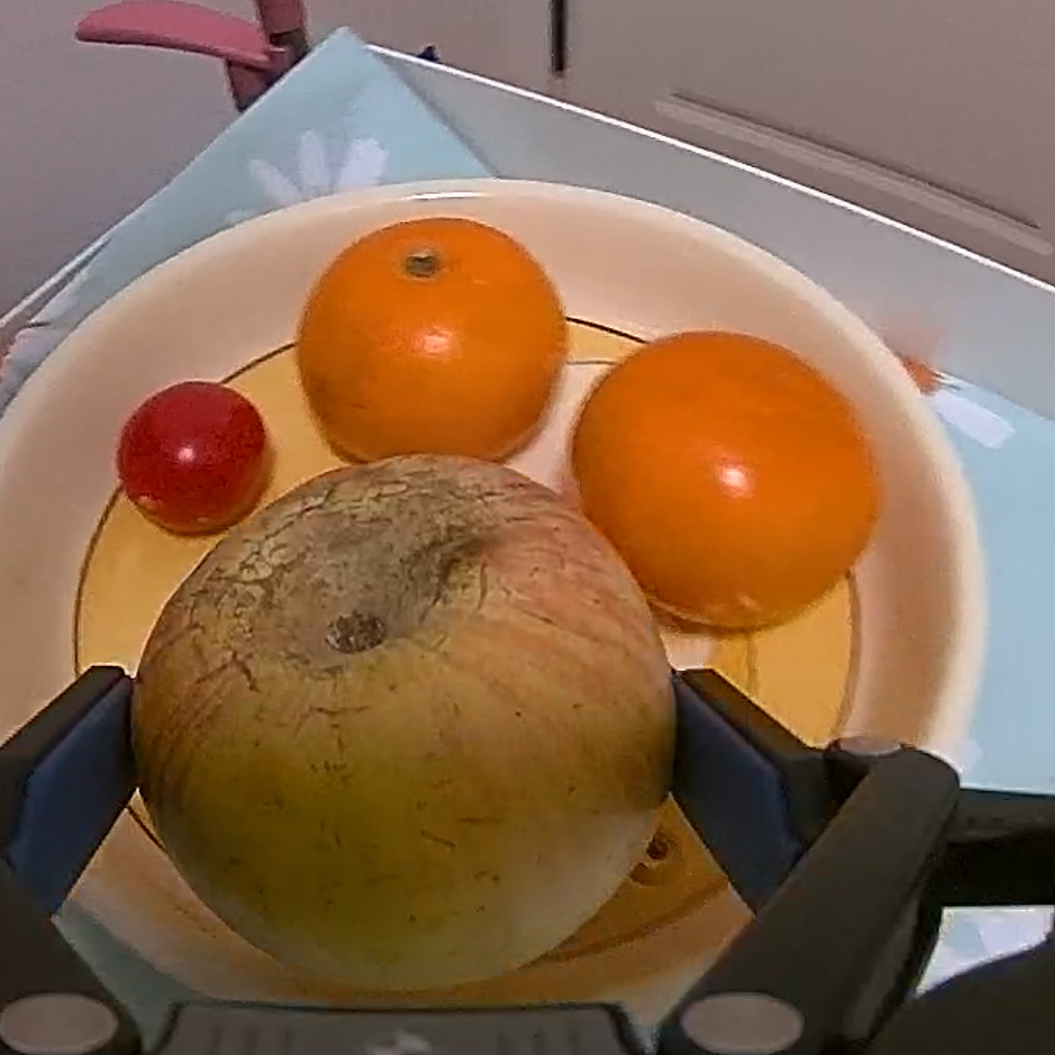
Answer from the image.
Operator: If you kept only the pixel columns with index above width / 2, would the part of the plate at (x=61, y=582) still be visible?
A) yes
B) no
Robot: B) no
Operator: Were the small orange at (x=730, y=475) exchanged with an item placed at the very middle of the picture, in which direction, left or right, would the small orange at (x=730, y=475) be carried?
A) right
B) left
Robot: B) left
